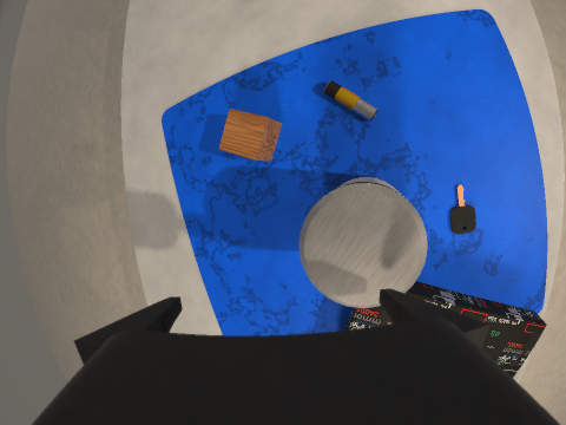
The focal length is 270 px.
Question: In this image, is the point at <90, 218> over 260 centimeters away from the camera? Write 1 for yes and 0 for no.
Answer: 0

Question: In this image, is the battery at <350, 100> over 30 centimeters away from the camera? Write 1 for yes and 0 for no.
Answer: 0

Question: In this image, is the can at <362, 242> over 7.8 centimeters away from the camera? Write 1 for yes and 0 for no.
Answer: 1

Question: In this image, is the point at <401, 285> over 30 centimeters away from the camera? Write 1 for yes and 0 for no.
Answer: 0

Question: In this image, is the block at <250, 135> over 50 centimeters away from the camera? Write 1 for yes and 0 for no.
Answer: 0

